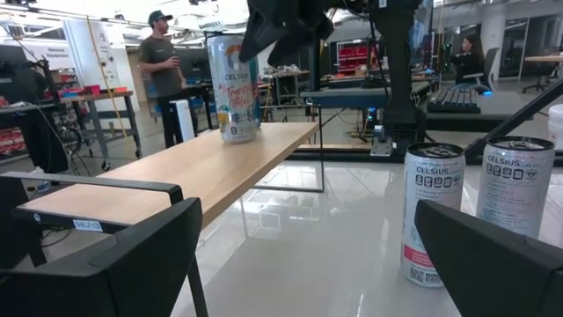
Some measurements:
Please estimate how far the silver canned beverage at (x=519, y=157) lies ahead of the gripper tips along its pointing axis. Answer: 168 mm
How far would my fingertips travel in a straight line to get to the white can at (x=230, y=70)? Answer: 360 mm
how much left or right till im lined up with the silver canned beverage at (x=519, y=157) Answer: right 223 mm
